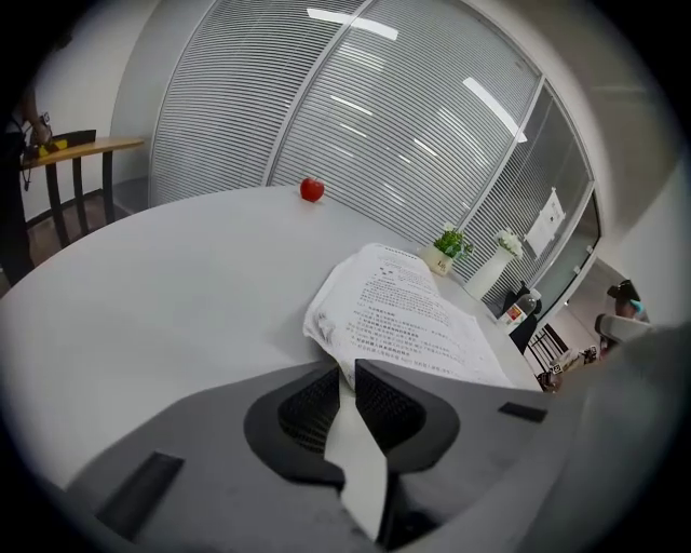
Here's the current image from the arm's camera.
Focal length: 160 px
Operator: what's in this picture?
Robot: A fisheye gripper view of an office table with printed papers and a few small items on it, in front of a glass partition with blinds.
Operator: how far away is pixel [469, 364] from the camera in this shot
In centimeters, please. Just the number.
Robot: 17.8
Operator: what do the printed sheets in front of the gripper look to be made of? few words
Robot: Paper, by the look of it
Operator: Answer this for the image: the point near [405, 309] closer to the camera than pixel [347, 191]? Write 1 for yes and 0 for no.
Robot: 1
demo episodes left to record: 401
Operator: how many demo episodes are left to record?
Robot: There are 401 demo episodes left to record.
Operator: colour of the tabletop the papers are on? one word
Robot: White
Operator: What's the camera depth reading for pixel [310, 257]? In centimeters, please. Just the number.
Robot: 23.3
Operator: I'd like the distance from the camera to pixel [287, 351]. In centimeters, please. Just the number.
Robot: 11.4
